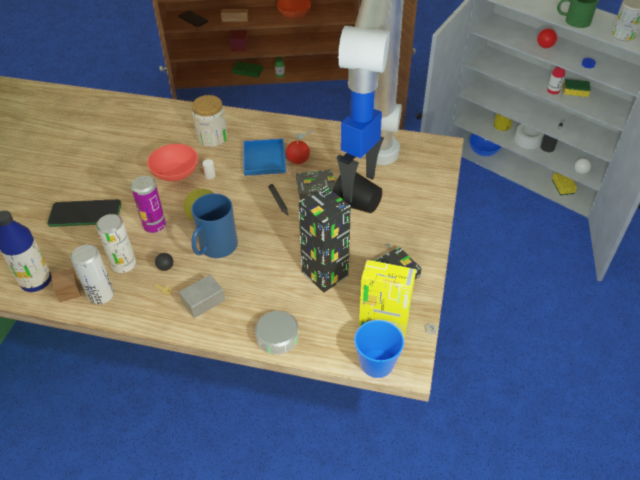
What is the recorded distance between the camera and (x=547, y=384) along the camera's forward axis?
2046 mm

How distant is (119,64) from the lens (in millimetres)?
3281

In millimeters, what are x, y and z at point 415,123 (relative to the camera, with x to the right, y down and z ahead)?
(425, -519, 2938)

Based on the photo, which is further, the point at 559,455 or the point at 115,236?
the point at 559,455

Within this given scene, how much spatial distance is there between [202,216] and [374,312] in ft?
1.479

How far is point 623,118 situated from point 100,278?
1.828m

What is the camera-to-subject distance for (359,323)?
129.6 cm

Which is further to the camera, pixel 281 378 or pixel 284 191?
pixel 281 378

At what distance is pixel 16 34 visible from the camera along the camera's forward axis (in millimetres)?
3484

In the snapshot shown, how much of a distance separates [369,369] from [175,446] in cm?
94.4

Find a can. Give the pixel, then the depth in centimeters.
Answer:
[116, 243], 134.8 centimeters

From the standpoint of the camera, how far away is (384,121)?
156.0 cm

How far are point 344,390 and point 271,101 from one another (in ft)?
5.040

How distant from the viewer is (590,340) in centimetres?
215.4

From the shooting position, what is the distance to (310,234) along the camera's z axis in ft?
4.228

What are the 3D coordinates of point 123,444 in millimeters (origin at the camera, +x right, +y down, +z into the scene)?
(-574, 597, 1926)

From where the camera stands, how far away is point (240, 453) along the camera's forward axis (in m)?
1.903

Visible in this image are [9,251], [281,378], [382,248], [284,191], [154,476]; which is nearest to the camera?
[9,251]

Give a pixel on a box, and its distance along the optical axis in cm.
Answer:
[314, 182], 156.5 cm
